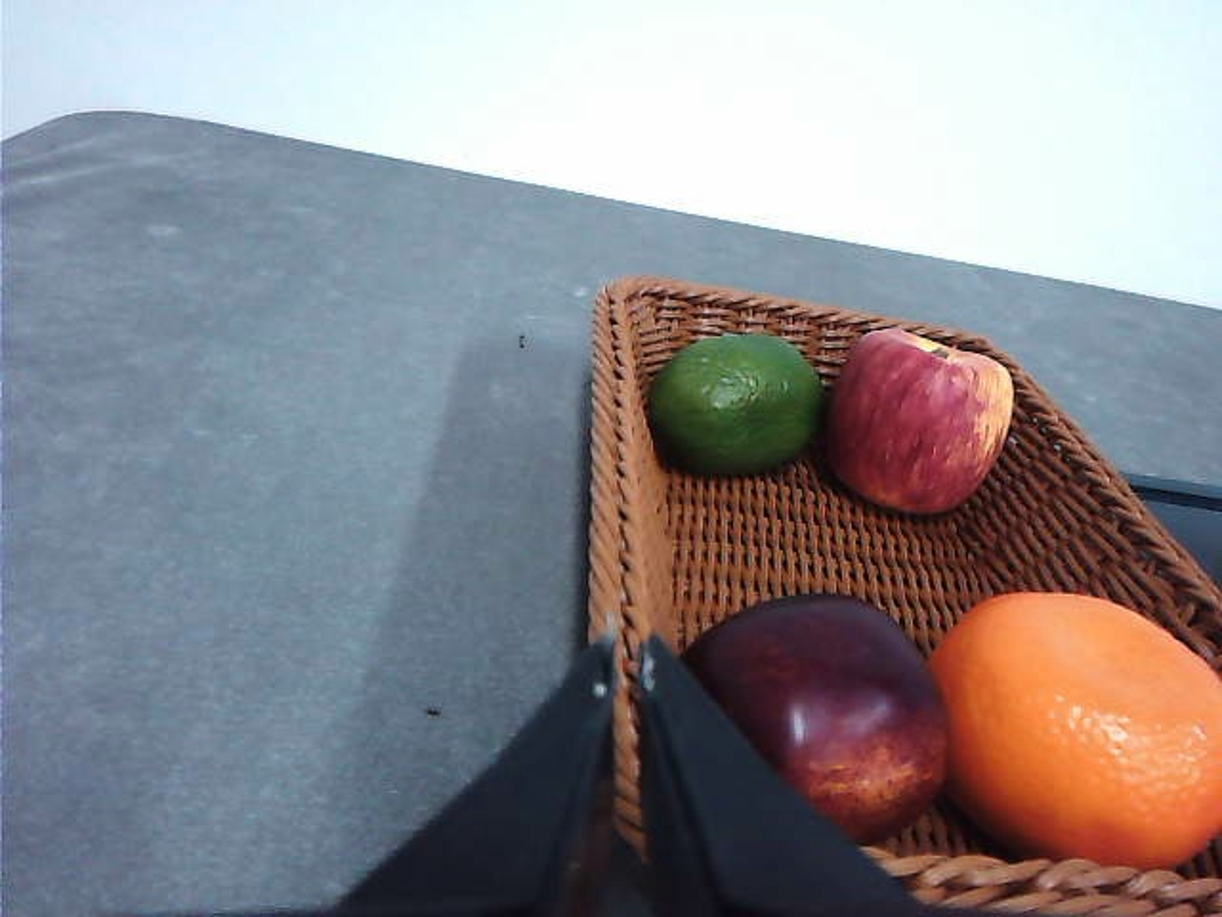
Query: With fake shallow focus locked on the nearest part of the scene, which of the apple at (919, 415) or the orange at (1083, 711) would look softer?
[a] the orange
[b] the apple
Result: b
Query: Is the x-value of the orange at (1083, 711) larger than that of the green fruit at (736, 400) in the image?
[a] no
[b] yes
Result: b
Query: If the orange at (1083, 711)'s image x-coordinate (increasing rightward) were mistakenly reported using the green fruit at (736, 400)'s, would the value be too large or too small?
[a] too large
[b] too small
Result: b
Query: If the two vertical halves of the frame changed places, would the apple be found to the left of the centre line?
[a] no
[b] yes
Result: b
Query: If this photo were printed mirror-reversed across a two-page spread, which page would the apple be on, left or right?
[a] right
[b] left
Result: b
